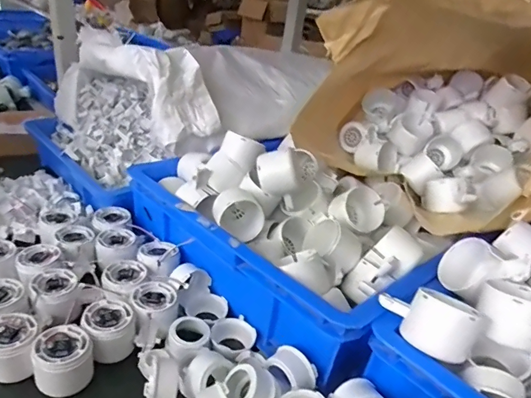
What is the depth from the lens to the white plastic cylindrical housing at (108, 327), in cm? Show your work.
Edge pixels: (107, 299), (107, 364)
True span parallel to the image plane ≈ 7.5 cm
Span in the image = 364 - 299 = 65 px
Focal length ≈ 420 px
Distance = focal length · true span / span in the image = 420 · 7.5 / 65 = 48.5 cm
